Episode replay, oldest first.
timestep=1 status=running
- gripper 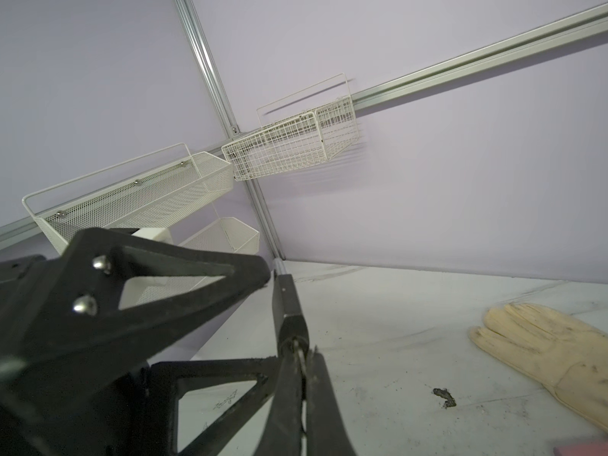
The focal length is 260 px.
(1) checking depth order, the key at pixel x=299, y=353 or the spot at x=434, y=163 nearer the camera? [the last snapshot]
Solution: the key at pixel x=299, y=353
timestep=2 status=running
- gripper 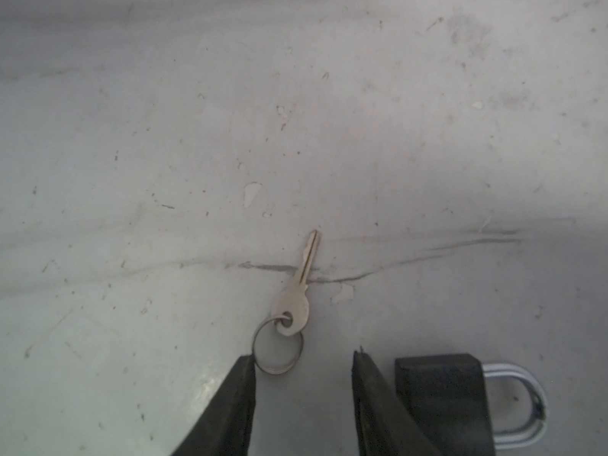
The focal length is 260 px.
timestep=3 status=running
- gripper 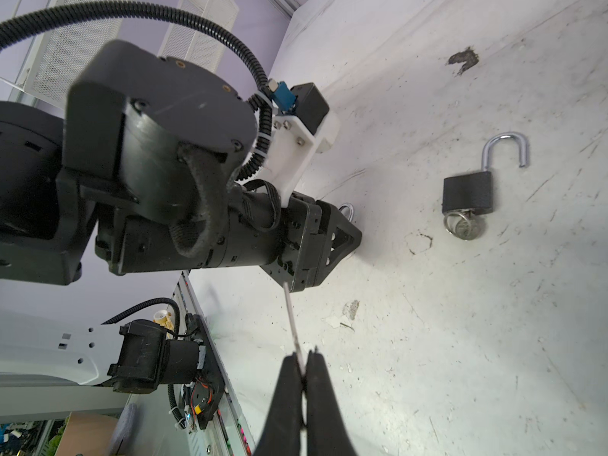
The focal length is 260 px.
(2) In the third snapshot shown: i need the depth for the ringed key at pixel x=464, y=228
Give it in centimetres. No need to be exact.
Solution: approx. 19 cm
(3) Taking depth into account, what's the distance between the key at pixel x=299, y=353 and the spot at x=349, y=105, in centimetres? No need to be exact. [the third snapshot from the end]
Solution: approx. 53 cm
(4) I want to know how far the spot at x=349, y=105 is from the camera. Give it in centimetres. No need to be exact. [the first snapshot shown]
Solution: approx. 53 cm
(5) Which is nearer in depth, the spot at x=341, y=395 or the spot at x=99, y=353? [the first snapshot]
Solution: the spot at x=99, y=353
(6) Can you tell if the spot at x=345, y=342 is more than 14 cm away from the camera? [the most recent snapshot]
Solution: yes
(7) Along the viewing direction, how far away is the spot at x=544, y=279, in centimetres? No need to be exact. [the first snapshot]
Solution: approx. 49 cm
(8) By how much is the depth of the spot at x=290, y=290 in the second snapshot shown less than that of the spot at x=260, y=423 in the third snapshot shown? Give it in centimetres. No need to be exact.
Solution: 20 cm
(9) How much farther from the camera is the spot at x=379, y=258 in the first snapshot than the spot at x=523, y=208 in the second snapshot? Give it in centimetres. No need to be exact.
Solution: 59 cm
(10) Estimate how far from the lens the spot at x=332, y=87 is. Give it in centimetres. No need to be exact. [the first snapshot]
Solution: approx. 55 cm
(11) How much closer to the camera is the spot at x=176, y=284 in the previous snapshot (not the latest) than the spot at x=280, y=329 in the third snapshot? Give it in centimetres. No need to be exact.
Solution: 22 cm
